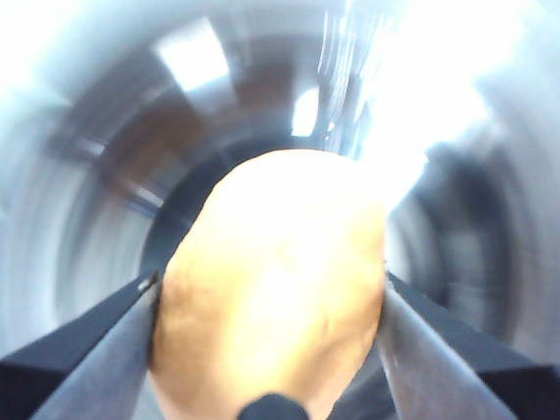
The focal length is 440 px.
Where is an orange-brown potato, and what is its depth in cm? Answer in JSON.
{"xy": [271, 298], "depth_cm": 9.4}
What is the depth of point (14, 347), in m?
0.176
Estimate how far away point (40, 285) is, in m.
0.192
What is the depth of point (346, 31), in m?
0.197
